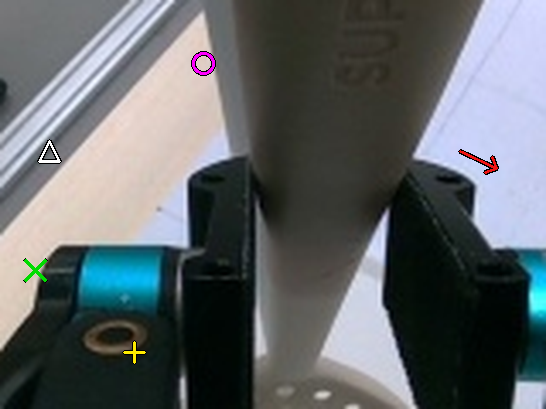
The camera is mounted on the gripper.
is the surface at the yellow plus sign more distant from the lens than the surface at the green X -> No.
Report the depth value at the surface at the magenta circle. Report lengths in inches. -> 21.8
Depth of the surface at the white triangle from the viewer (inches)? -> 51.8
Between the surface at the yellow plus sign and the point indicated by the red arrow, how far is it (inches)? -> 18.0
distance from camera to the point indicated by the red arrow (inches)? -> 19.4
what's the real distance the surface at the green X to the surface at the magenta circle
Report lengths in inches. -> 7.8
